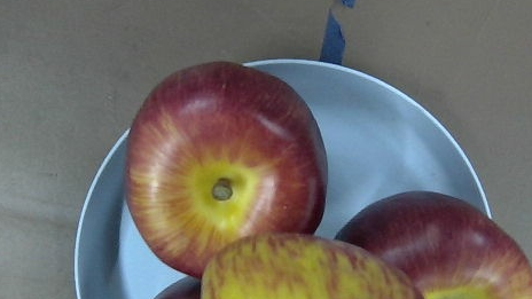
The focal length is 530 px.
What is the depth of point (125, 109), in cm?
24.1
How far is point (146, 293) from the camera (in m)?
0.248
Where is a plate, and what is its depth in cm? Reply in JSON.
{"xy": [389, 148], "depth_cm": 23.8}
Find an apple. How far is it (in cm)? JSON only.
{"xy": [226, 156], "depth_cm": 17.3}
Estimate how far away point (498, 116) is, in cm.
24.1
